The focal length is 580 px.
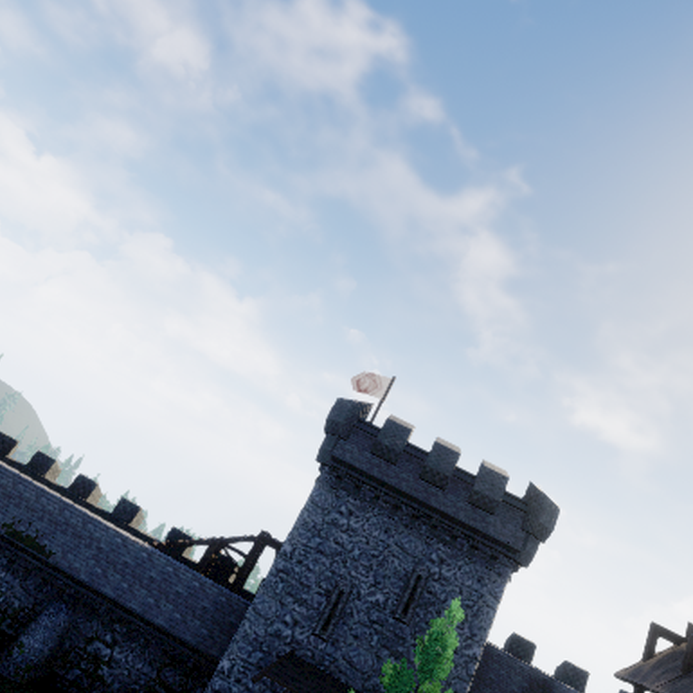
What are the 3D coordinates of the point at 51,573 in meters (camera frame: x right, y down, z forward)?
(-13.84, 10.89, 30.68)

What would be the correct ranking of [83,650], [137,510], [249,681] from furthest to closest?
1. [137,510]
2. [83,650]
3. [249,681]

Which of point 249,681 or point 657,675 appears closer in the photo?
point 657,675

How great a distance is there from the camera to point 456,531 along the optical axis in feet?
88.1

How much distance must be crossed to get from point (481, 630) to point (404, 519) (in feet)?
18.7

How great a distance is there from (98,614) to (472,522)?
18.5 metres

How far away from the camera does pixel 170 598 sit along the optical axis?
2988 cm

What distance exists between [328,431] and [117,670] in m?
14.4

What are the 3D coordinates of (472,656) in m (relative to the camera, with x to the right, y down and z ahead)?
(5.65, 13.32, 25.39)

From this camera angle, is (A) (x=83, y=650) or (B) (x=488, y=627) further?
(A) (x=83, y=650)

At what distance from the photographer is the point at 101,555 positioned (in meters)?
30.8

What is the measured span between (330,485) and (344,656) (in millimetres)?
7031

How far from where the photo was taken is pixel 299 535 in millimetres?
27557

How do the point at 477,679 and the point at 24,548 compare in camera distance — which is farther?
the point at 24,548

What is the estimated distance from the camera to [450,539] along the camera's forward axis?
88.5 feet

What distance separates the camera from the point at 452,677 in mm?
25161

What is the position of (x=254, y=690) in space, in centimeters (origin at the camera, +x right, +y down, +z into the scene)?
(-347, 1413, 2555)

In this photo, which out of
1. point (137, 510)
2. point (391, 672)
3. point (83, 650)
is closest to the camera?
point (391, 672)

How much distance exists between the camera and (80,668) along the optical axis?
29563mm

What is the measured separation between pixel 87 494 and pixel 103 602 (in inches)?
307

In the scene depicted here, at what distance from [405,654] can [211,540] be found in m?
11.6

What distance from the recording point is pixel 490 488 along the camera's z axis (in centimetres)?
2678

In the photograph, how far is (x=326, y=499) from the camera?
28.0m
